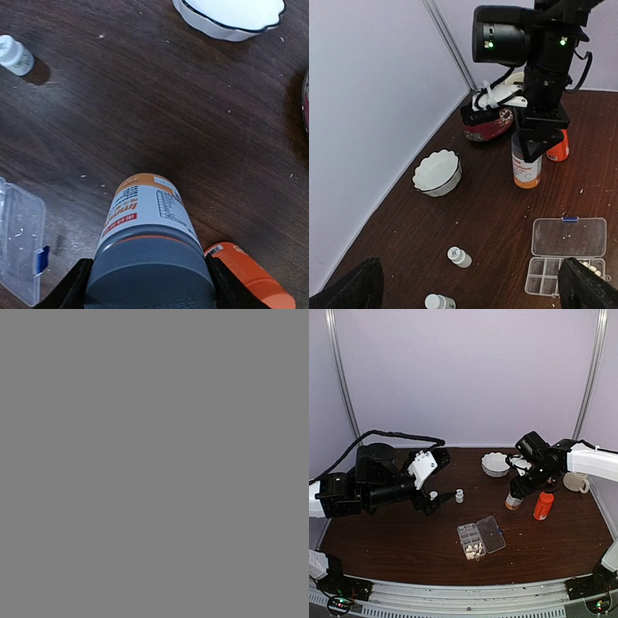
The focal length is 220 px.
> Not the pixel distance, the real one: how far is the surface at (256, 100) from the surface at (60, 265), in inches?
roughly 11.1 inches
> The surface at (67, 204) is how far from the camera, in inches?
roughly 8.1 inches
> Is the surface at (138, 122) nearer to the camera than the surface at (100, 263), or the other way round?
the surface at (100, 263)
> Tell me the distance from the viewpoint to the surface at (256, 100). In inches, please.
roughly 8.6 inches
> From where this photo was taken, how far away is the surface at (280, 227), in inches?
roughly 8.6 inches
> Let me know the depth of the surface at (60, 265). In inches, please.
roughly 8.0 inches
